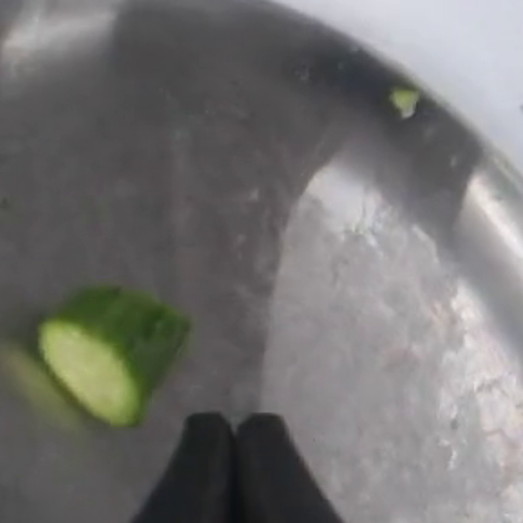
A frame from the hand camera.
What's the vegetable at pixel (111, 344)'s width? Use cm. Digits only.
Answer:
2.2
